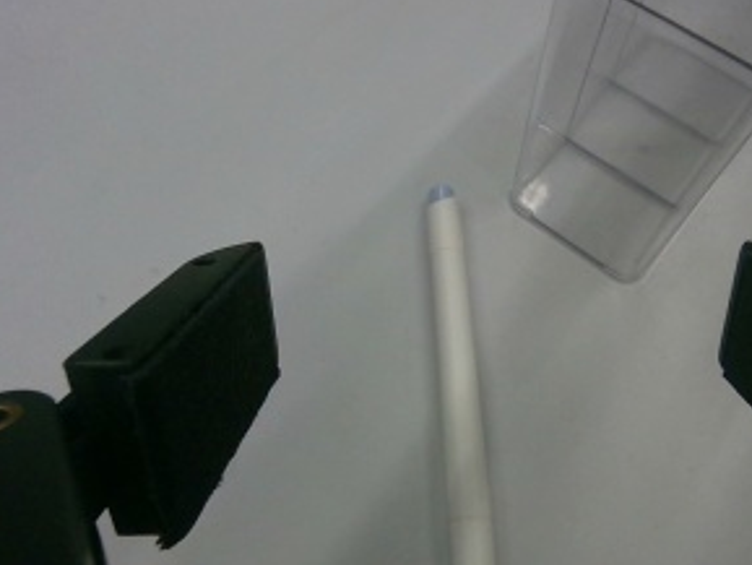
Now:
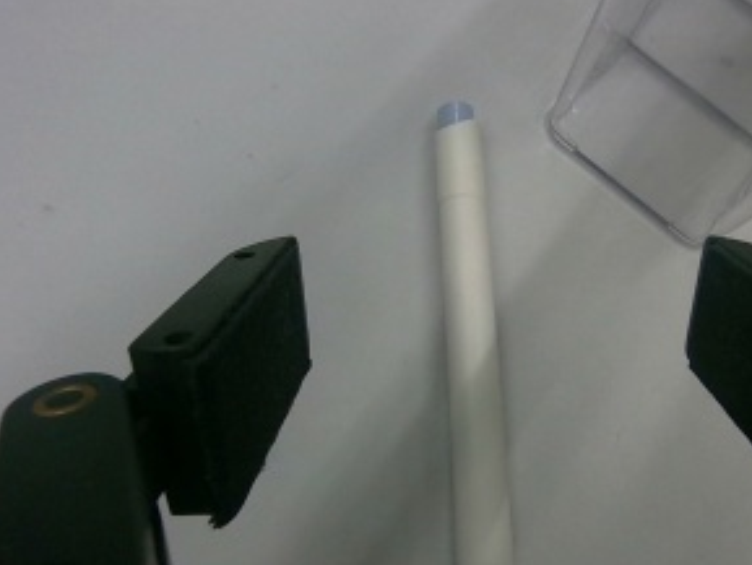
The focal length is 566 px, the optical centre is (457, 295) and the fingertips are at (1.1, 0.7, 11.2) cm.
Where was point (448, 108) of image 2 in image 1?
[435, 189]
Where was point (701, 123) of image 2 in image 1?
[625, 193]
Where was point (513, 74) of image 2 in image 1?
[484, 165]
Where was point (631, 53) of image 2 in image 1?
[569, 146]
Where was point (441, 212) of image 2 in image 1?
[431, 265]
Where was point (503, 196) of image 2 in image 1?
[478, 251]
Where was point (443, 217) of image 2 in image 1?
[433, 266]
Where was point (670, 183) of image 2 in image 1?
[603, 235]
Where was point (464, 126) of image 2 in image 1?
[447, 201]
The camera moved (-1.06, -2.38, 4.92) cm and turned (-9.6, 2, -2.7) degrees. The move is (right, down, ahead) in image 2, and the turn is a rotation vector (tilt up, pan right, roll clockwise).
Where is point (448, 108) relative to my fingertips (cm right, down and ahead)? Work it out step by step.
Match in image 1: (435, 189)
Lens distortion: small
Without the rotation = (435, 189) rotated by (9.6, -2, 2.7) degrees = (421, 85)
Parallax in x = 421 − 448 = -27 px
Pixels from centre = 421 − 457 = -36 px
Depth = (focal length × move right − pixels from centre × move ahead) ÷ parallax = (566 × (-1.06) − (-36) × 4.92) ÷ (-27) = (-599.96 − (-177.12)) ÷ (-27) = -422.84 ÷ (-27) = 15.7 cm
Right of the camera = (x − centre x) × depth ÷ focal length = (448 − 457) × 15.7 ÷ 566 = -0.2 cm
Down from the camera = (y − centre y) × depth ÷ focal length = (108 − 295) × 15.7 ÷ 566 = -5.2 cm
From the fingertips = (right, down, depth) − fingertips = (-0.2, -5.2, 15.7) − (1.1, 0.7, 11.2) = (-1.3, -5.9, 4.5) cm
Would closing now pinch that exact spot? no
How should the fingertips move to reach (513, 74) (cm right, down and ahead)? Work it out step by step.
Match in image 1: (484, 165)
Lens distortion: small
Without the rotation = (484, 165) rotated by (9.6, -2, 2.7) degrees = (474, 61)
Parallax in x = 474 − 513 = -39 px
Pixels from centre = 474 − 457 = 17 px
Depth = (focal length × move right − pixels from centre × move ahead) ÷ parallax = (566 × (-1.06) − 17 × 4.92) ÷ (-39) = (-599.96 − 83.64) ÷ (-39) = -683.6 ÷ (-39) = 17.5 cm
Right of the camera = (x − centre x) × depth ÷ focal length = (513 − 457) × 17.5 ÷ 566 = 1.7 cm
Down from the camera = (y − centre y) × depth ÷ focal length = (74 − 295) × 17.5 ÷ 566 = -6.8 cm
From the fingertips = (right, down, depth) − fingertips = (1.7, -6.8, 17.5) − (1.1, 0.7, 11.2) = (0.6, -7.5, 6.3) cm
Would closing now pinch that exact spot? no
